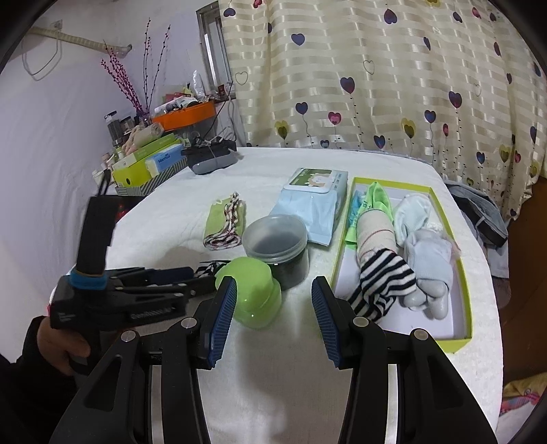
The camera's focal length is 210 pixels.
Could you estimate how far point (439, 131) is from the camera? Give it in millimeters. 508 millimeters
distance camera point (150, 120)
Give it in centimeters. 84 centimeters
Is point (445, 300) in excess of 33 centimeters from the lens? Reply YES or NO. NO
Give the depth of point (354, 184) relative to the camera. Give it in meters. 0.34 meters
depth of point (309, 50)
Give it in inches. 20 inches
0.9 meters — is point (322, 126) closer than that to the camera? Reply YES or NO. YES
